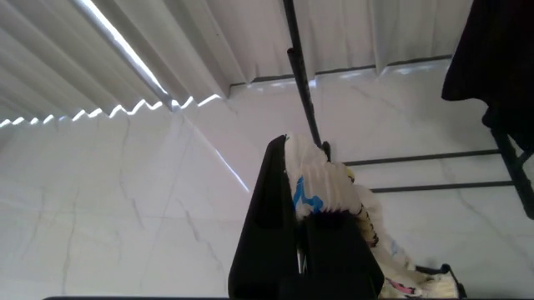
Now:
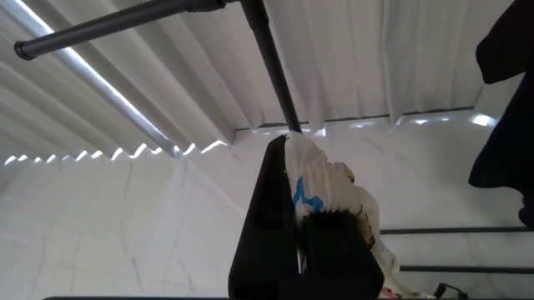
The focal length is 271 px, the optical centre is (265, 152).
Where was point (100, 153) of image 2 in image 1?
[98, 111]
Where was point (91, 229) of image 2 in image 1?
[90, 178]
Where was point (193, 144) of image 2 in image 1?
[191, 97]
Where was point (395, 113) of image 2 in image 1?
[380, 64]
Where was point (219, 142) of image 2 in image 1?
[216, 96]
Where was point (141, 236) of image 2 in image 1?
[140, 181]
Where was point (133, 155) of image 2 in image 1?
[130, 111]
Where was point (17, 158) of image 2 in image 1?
[11, 122]
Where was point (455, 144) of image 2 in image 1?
[434, 89]
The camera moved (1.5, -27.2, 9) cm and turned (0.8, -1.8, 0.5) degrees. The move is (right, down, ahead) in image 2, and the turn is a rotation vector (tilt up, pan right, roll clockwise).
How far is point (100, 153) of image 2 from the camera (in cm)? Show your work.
In image 1: (98, 111)
Lens distortion: small
Without the rotation = (98, 111) rotated by (-0.8, 1.8, -0.5) degrees = (110, 117)
Disparity in y = 117 - 153 = -36 px
Pixels from centre = 117 - 152 = -35 px
Depth = (focal length * move down - pixels from centre * move ahead) / disparity = (271 * (-27.2) - (-35) * 9) / (-36) = (-7371.2 - (-315)) / (-36) = -7056.2 / (-36) = 196.0 cm
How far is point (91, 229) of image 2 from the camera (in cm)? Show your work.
In image 1: (90, 178)
Lens distortion: small
Without the rotation = (90, 178) rotated by (-0.8, 1.8, -0.5) degrees = (102, 183)
Disparity in y = 183 - 229 = -46 px
Pixels from centre = 183 - 152 = 31 px
Depth = (focal length * move down - pixels from centre * move ahead) / disparity = (271 * (-27.2) - 31 * 9) / (-46) = (-7371.2 - 279) / (-46) = -7650.2 / (-46) = 166.3 cm
